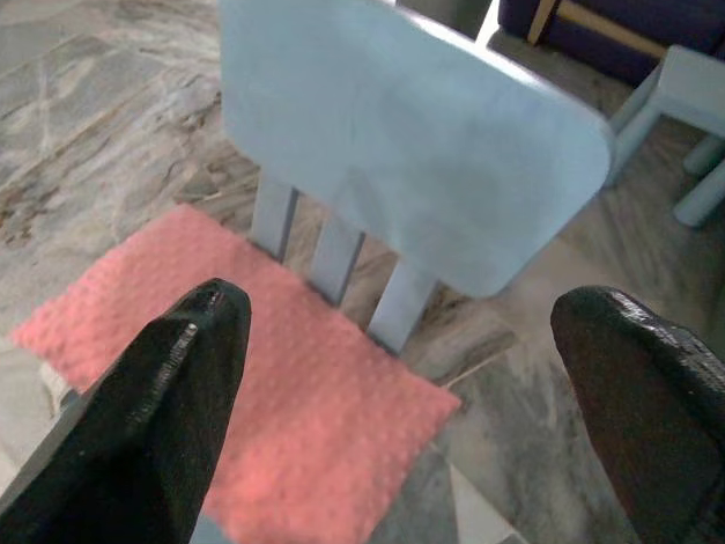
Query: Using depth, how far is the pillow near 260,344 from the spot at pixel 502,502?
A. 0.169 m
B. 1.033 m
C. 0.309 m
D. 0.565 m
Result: D
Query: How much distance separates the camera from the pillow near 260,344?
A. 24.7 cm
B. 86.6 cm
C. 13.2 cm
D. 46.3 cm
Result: D
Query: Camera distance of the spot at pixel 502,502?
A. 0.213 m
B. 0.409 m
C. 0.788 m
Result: C
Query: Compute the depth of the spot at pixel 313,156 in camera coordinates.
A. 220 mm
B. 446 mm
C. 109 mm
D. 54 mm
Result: B
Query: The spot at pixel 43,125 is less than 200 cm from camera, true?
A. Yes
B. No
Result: A
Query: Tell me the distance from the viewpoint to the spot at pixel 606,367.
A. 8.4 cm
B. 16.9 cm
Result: A
